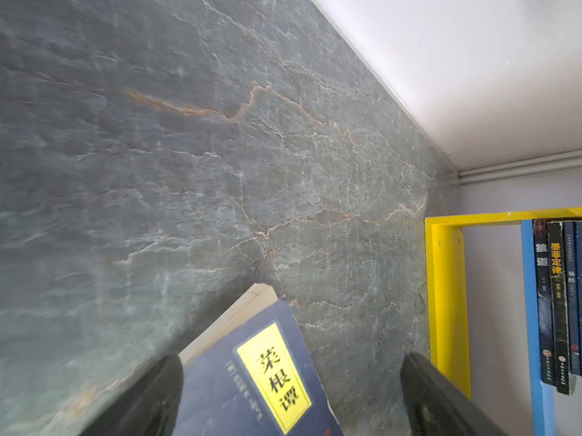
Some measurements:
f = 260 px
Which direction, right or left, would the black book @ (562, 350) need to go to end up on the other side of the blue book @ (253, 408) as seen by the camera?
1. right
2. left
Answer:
2.
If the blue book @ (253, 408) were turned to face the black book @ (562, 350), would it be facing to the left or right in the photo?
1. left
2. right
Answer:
2.
